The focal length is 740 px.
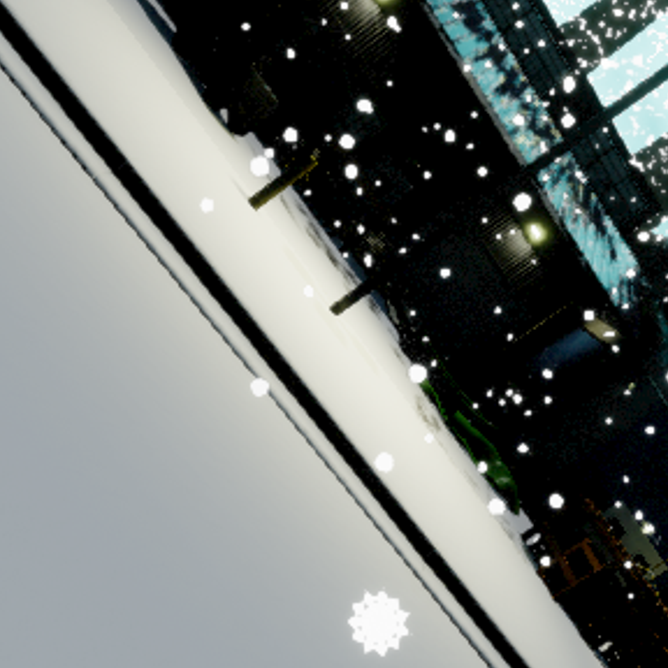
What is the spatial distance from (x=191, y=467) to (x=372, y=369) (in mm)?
7300

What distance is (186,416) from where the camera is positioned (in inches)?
207

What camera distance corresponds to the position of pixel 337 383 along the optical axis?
8.88m

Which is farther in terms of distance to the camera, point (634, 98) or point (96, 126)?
point (634, 98)

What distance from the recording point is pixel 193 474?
4.74 m

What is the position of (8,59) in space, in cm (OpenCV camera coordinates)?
(-265, -223, 669)

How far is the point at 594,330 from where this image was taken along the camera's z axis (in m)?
26.0

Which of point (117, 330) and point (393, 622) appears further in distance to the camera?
point (117, 330)

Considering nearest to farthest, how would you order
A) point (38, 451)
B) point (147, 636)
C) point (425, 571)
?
point (147, 636) < point (38, 451) < point (425, 571)

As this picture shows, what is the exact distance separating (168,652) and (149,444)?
55.8 inches

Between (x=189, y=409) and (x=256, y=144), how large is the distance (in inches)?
588

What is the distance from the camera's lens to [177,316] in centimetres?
640

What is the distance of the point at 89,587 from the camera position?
3.21 metres

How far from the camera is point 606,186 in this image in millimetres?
29349

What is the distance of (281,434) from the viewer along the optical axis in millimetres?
6758

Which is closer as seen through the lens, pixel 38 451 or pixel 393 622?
pixel 393 622

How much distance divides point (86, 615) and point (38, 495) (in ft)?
1.92

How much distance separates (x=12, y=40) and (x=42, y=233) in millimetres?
2720

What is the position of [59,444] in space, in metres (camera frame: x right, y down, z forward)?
(-1.31, 0.55, 3.72)

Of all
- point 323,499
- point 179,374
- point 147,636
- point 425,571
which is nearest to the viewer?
point 147,636

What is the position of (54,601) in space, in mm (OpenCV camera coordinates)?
(-1091, 1074, 2991)

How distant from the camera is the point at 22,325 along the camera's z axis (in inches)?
164

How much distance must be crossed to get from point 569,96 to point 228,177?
2126cm
